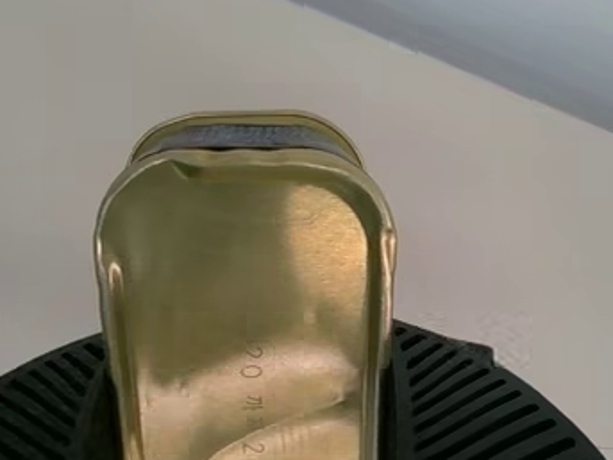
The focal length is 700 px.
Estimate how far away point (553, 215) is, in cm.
47.2
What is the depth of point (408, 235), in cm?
41.1
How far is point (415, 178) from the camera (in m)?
0.429
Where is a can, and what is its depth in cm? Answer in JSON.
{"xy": [245, 233], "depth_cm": 10.7}
